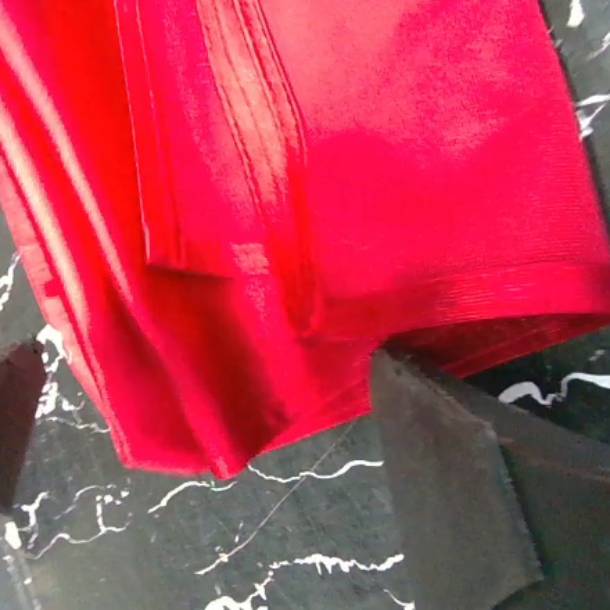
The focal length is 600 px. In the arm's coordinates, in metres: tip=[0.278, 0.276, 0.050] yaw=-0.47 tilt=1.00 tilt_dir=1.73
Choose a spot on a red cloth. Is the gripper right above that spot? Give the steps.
Red cloth: at (275, 121)
Spot straight below the gripper: (230, 347)
Gap right in the picture ≈ 0.007 m
Gap up in the picture ≈ 0.057 m
Picture right, in the arm's axes = (cos(yaw), sin(yaw)) = (cos(-0.47), sin(-0.47)) = (0.892, -0.453)
Picture up, in the arm's axes = (-sin(yaw), cos(yaw)) = (0.453, 0.892)
Move = gap right × picture right + gap up × picture up = 0.007 × (0.892, -0.453) + 0.057 × (0.453, 0.892) = (0.032, 0.048) m
Goal = tip + move = (0.278, 0.276) + (0.032, 0.048) = (0.310, 0.324) m
Distance to move = √(0.032² + 0.048²) = 0.058 m
Lined up (within 0.02 m)? 0.058 ≥ 0.02, so no
